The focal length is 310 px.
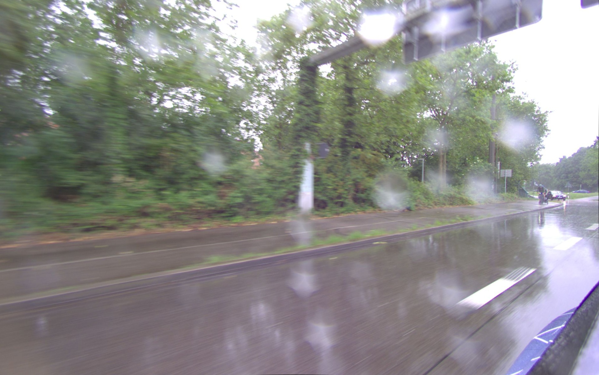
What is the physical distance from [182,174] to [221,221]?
1917mm

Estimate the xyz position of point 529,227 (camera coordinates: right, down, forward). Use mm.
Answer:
(8944, 1595, 11825)

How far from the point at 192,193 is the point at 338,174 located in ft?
24.8

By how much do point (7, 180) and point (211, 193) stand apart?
4844mm

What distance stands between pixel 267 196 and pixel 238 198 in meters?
2.79

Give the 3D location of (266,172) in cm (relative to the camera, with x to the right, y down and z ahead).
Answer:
(-108, -40, 1150)

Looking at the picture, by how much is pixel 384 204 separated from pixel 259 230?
875cm

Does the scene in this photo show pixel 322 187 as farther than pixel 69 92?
Yes

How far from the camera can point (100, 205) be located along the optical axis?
26.5 ft

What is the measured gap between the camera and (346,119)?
45.6ft

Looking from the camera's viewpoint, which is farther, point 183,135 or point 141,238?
point 183,135

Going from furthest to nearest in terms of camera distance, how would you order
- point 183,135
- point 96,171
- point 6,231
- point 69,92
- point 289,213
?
point 289,213 > point 183,135 > point 96,171 > point 69,92 > point 6,231

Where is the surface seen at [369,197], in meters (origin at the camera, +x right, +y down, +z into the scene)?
(3.61, 0.63, 15.08)

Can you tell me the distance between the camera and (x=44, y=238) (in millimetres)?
6846

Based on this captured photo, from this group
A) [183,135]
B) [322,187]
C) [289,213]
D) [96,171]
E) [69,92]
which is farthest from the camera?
[322,187]

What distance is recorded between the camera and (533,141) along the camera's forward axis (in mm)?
39009

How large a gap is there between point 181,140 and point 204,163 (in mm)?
1083

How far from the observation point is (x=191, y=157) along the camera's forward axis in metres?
9.93

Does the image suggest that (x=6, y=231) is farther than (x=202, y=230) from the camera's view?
No

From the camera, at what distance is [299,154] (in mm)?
12510

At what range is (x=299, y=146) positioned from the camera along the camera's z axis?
40.6 ft

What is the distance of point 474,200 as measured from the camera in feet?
77.7

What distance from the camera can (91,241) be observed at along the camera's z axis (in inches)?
277
